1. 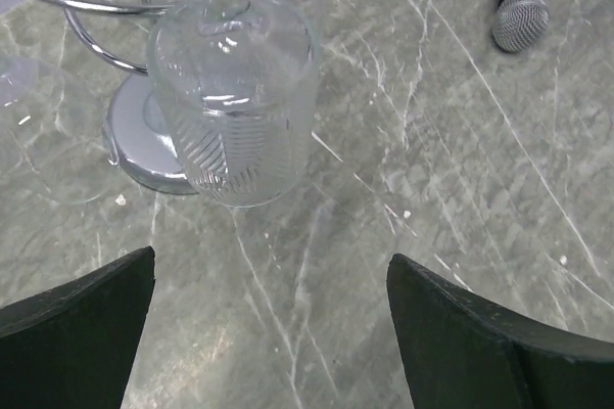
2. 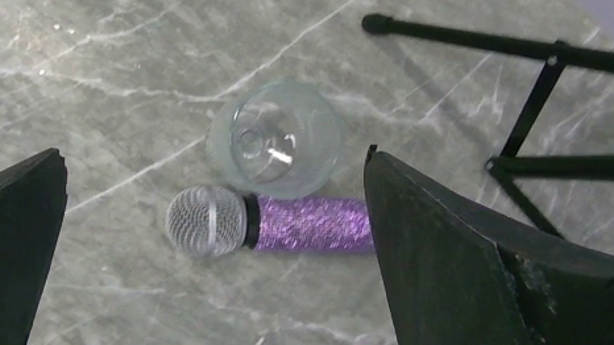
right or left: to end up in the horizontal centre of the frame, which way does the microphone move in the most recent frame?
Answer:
right
